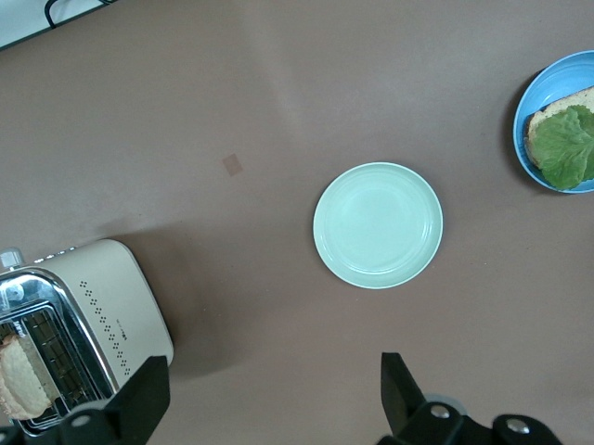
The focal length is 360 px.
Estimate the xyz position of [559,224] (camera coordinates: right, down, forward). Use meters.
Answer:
(0.411, -0.003, 0.564)

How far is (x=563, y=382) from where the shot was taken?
0.61m

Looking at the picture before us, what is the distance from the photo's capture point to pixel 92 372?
1.463ft

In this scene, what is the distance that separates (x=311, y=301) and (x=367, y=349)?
13.0 cm

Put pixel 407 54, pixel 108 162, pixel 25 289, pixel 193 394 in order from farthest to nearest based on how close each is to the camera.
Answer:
pixel 193 394
pixel 108 162
pixel 407 54
pixel 25 289

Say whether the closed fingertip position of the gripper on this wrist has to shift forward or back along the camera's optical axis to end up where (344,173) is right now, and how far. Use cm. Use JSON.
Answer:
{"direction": "forward", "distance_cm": 38.2}

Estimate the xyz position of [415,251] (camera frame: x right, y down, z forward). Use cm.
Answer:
(18.3, 4.0, 57.1)

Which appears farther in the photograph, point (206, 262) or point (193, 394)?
point (193, 394)

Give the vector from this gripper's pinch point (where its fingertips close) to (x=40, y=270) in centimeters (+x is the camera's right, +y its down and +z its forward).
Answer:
(-30.2, -0.9, 26.5)

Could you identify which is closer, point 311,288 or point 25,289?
point 25,289

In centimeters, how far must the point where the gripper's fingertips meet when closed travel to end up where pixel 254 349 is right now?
49.5

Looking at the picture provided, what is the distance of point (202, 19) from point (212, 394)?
0.62 m

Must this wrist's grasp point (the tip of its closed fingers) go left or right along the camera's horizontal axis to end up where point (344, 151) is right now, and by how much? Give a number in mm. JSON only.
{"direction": "right", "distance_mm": 80}

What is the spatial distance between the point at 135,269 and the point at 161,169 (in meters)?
0.17

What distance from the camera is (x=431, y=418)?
0.10m

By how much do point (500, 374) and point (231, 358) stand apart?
0.47m

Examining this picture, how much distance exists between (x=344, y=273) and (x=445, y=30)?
39.2cm

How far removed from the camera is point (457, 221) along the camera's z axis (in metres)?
0.57

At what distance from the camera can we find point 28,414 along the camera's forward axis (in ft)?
1.38

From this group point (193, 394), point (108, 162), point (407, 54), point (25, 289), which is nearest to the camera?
point (25, 289)

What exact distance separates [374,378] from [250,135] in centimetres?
46.4

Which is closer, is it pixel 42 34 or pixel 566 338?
pixel 42 34

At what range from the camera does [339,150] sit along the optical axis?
21.99 inches

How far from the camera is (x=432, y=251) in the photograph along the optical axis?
0.56 m

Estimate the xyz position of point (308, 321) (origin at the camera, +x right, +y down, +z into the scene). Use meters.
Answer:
(0.015, 0.162, 0.614)

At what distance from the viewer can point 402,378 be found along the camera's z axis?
0.12m

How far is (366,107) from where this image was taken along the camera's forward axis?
21.43 inches
